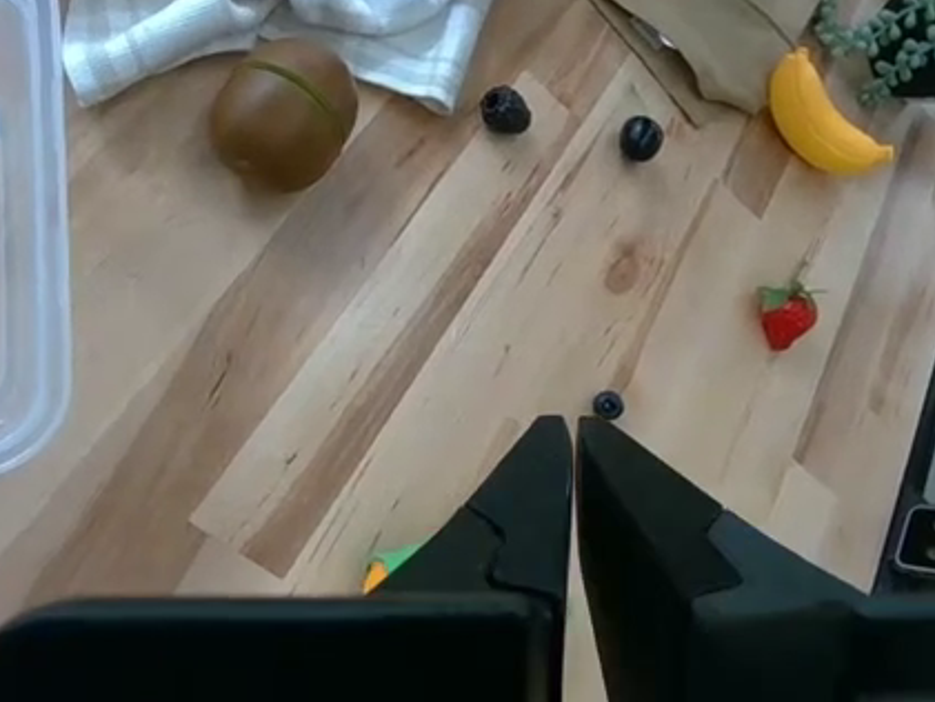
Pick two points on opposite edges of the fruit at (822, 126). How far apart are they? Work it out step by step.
Real size: about 9.1 cm
Endpoints: (774, 72), (862, 171)
Size in the image = sqrt((862 - 774)^2 + (171 - 72)^2) = 132 px
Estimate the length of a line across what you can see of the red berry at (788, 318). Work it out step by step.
Real size: about 3.4 cm
Endpoints: (784, 286), (792, 341)
Size in the image = sqrt((792 - 784)^2 + (341 - 286)^2) = 56 px
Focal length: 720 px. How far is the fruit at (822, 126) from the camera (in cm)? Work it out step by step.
Distance = focal length * real size / size in the image = 720 * 9.1 / 132 = 49.6 cm
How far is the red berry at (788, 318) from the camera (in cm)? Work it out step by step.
Distance = focal length * real size / size in the image = 720 * 3.4 / 56 = 43.7 cm
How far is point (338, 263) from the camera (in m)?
0.33
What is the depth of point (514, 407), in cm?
35.7
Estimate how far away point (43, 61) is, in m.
0.23
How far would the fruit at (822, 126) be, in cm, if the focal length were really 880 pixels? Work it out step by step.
Distance = focal length * real size / size in the image = 880 * 9.1 / 132 = 60.7 cm
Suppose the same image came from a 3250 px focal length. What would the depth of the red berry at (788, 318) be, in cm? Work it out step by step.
Distance = focal length * real size / size in the image = 3250 * 3.4 / 56 = 197.3 cm
